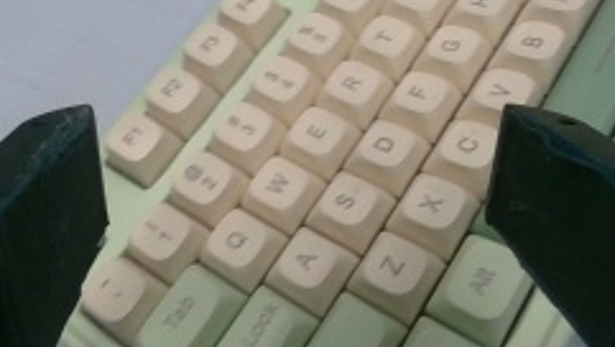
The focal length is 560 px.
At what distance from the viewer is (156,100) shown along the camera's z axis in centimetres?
16.4

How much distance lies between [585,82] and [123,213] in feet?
0.43

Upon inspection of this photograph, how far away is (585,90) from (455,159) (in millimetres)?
38

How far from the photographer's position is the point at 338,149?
0.501 ft

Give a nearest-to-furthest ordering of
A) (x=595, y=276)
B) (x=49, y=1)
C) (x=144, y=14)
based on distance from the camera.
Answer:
(x=595, y=276) → (x=144, y=14) → (x=49, y=1)

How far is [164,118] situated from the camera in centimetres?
16.4

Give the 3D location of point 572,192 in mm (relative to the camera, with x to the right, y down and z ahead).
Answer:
(40, 3, 86)

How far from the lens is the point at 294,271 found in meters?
0.14

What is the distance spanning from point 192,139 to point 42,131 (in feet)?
0.25

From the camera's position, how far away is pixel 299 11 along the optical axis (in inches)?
7.25

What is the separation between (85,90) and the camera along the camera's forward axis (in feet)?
0.76

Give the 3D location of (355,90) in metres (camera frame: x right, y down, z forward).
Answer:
(0.014, -0.024, 0.160)

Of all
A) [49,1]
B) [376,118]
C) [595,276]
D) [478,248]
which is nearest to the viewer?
[595,276]

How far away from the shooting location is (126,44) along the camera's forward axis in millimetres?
241

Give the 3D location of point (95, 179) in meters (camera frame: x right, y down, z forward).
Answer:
(-0.039, 0.001, 0.100)

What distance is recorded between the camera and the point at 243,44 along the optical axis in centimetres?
17.5

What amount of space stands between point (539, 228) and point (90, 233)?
0.254 ft

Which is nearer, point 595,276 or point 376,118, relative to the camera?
point 595,276

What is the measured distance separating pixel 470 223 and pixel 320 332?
4.6 cm

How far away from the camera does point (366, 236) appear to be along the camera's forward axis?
140mm

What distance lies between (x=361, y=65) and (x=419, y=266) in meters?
0.06

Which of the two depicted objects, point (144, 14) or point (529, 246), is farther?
point (144, 14)

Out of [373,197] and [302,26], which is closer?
[373,197]
